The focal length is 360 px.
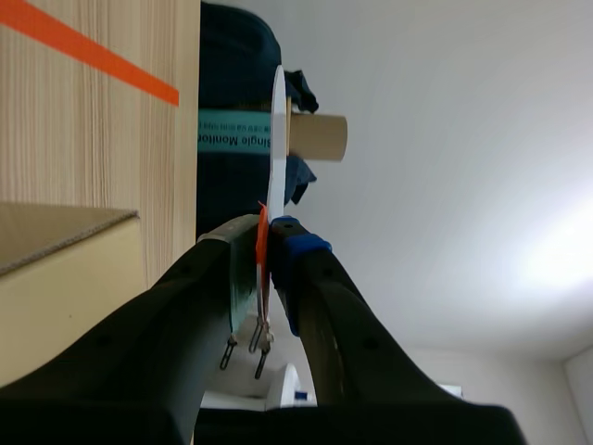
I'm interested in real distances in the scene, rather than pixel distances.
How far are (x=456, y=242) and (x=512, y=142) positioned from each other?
1.583 ft

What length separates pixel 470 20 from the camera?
0.792 m

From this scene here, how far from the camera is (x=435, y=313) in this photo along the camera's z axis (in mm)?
1827

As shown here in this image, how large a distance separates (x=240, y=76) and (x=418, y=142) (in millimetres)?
678

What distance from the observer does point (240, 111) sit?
1.829ft

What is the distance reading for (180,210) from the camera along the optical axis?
17.72 inches

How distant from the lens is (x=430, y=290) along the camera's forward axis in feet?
5.483

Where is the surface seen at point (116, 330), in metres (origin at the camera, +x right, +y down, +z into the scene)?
(-0.033, 0.020, 0.064)

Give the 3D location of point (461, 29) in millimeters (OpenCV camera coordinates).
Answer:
(359, -430, 806)

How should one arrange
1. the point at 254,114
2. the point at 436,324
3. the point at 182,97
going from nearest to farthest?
the point at 182,97 → the point at 254,114 → the point at 436,324

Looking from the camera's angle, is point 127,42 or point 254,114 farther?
point 254,114

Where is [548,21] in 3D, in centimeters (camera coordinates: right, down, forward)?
(53.3, -42.9, 77.1)

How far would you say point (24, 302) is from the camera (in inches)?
4.13

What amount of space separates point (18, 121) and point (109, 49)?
0.376 ft

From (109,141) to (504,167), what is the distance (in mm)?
1095

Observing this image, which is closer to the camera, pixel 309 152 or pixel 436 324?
pixel 309 152

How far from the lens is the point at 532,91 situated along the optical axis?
0.889 metres

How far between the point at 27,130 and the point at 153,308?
0.218 meters

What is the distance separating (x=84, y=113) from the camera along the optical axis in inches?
10.61

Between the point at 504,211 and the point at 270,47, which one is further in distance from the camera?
the point at 504,211

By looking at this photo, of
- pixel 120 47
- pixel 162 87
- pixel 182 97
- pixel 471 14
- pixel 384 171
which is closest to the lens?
pixel 120 47

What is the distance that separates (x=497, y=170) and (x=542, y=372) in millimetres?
1637

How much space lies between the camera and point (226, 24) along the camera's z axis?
55.6cm
